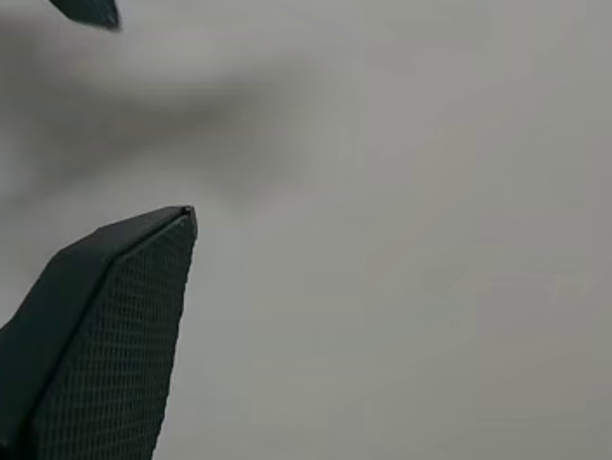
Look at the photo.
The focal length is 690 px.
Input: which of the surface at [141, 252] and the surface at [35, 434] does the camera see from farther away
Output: The surface at [141, 252].
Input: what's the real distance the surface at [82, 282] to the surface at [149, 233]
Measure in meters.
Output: About 0.017 metres.
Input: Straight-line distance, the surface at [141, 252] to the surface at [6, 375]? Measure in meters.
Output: About 0.023 metres.
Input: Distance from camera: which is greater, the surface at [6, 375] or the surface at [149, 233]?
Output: The surface at [149, 233].
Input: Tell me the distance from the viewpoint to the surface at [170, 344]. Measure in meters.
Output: About 0.096 metres.
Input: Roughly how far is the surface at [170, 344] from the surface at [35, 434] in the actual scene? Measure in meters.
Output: About 0.035 metres.
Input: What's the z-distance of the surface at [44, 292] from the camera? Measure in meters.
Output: About 0.073 metres.
